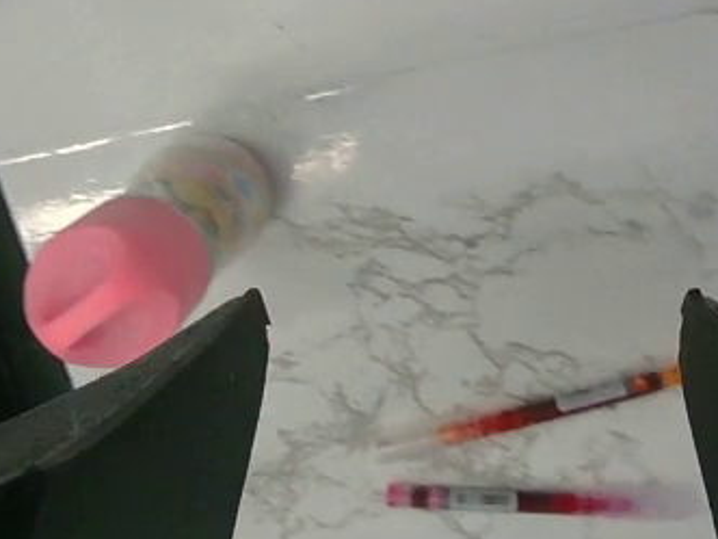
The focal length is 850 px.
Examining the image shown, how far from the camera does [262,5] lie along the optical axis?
0.327 meters

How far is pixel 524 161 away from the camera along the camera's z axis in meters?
0.339

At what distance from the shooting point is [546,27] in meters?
0.319

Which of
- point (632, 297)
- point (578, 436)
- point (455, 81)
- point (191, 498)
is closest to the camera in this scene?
point (191, 498)

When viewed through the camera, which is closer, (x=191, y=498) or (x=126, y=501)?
(x=126, y=501)

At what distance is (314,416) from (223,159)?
0.425 ft

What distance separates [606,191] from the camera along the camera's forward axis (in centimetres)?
34.0

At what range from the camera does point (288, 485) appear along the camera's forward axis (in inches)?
15.77

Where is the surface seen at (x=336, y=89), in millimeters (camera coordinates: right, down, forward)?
(-9, -71, 336)

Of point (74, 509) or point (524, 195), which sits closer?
point (74, 509)

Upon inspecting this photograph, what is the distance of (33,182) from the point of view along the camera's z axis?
0.361 meters

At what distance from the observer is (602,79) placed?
0.324 m

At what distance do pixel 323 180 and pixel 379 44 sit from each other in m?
0.060

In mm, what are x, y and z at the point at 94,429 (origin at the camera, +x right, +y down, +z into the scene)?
(-28, 17, 96)

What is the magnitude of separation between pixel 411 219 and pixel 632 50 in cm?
11.3

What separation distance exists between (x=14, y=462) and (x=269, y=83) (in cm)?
26.6

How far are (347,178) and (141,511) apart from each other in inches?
10.02

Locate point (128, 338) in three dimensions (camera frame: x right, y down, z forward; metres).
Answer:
(-0.060, 0.018, 0.235)

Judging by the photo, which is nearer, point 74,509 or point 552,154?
point 74,509

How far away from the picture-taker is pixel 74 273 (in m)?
0.232

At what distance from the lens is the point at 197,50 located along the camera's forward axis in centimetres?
33.6

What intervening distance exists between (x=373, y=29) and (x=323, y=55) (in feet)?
0.073

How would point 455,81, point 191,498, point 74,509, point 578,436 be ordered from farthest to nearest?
1. point 578,436
2. point 455,81
3. point 191,498
4. point 74,509
